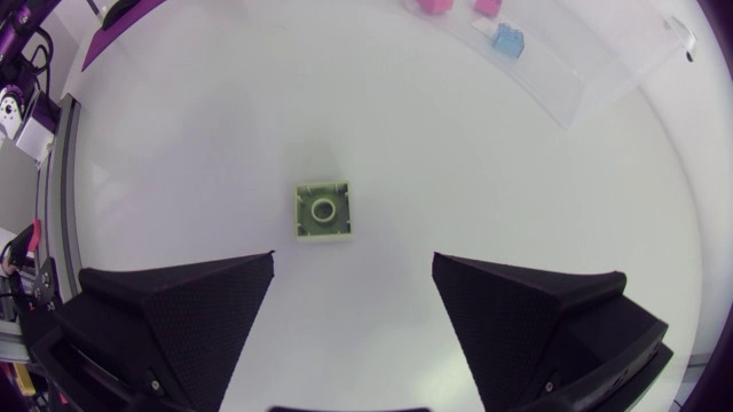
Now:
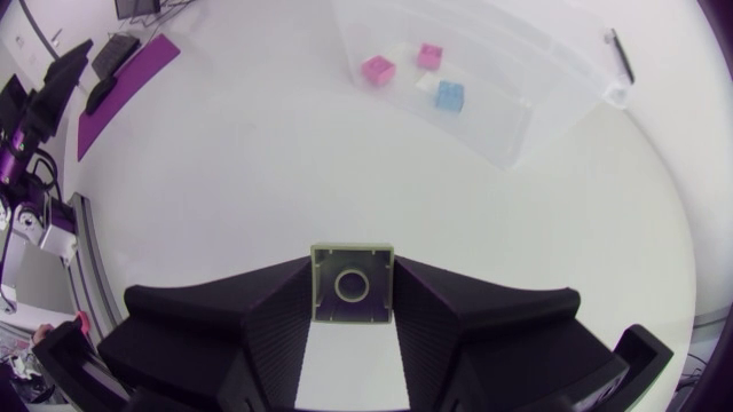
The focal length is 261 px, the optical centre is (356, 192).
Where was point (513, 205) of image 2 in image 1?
[572, 164]
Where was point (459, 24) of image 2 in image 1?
out of view
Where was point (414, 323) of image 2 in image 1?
on the gripper
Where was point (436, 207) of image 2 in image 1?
[495, 141]
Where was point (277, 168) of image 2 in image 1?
[305, 66]
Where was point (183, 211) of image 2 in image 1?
[179, 105]
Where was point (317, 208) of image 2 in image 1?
[349, 112]
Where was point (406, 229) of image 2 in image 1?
[459, 156]
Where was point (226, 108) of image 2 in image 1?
[256, 12]
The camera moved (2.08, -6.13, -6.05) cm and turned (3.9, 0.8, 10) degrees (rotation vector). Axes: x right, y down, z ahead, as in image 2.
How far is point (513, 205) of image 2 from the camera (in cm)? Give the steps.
Same point in image 1: (572, 164)
Lens distortion: too large to triangulate
Depth by eye: about 24.4 cm
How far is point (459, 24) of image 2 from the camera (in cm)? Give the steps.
Same point in image 1: out of view, so can't triangulate
Depth by eye: about 28.8 cm
